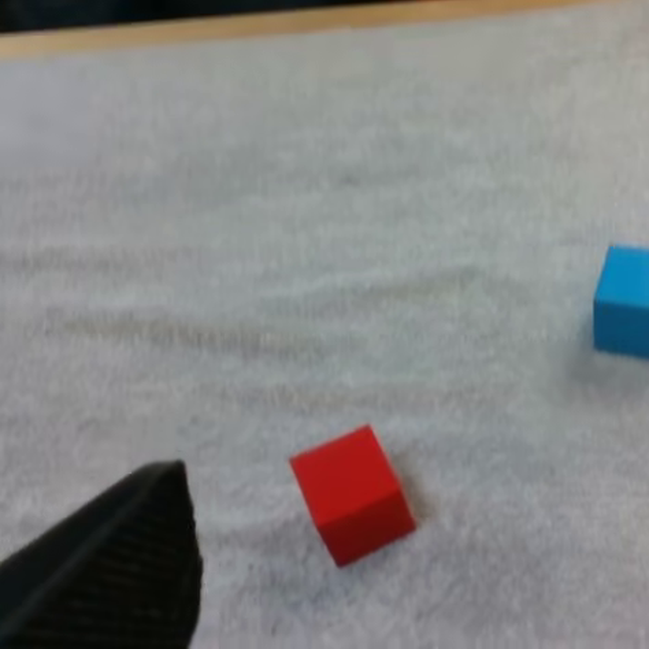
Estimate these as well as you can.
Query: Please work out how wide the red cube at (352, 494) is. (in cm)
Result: 3.9 cm.
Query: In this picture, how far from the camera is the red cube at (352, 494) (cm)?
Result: 35.1 cm.
